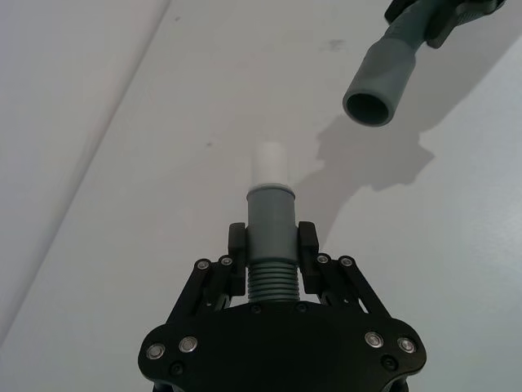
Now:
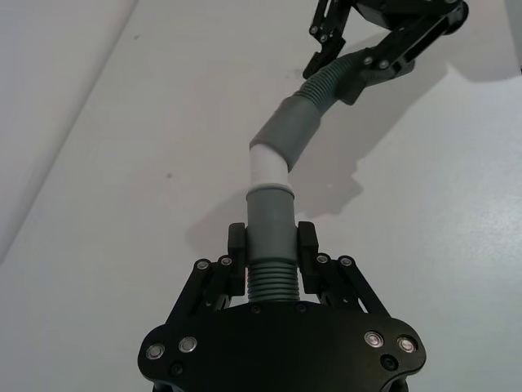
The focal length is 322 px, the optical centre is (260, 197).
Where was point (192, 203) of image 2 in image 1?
[229, 172]
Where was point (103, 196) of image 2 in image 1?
[146, 167]
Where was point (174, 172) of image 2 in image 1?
[212, 144]
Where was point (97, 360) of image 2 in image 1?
[143, 311]
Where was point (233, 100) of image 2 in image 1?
[268, 74]
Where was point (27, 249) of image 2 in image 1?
[79, 216]
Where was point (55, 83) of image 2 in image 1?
[102, 64]
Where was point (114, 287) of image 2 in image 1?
[157, 248]
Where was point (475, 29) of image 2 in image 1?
out of view
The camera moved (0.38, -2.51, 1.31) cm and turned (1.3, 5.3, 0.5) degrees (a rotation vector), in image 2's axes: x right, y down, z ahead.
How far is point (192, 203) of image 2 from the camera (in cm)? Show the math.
Match in image 1: (229, 172)
Lens distortion: small
With the camera's turn undone = (229, 172) rotated by (-1.3, -5.3, -0.5) degrees = (198, 179)
Parallax in y = 179 − 203 = -24 px
Pixels from centre = 179 − 197 = -18 px
Depth = (focal length × move down − pixels from centre × move ahead) / parallax = (322 × (-2.51) − (-18) × 1.31) / (-24) = (-808.22 − (-23.58)) / (-24) = -784.64 / (-24) = 32.7 cm
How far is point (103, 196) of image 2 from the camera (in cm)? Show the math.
Match in image 1: (146, 167)
Lens distortion: small
With the camera's turn undone = (146, 167) rotated by (-1.3, -5.3, -0.5) degrees = (111, 175)
Parallax in y = 175 − 196 = -21 px
Pixels from centre = 175 − 197 = -22 px
Depth = (focal length × move down − pixels from centre × move ahead) / parallax = (322 × (-2.51) − (-22) × 1.31) / (-21) = (-808.22 − (-28.82)) / (-21) = -779.4 / (-21) = 37.1 cm
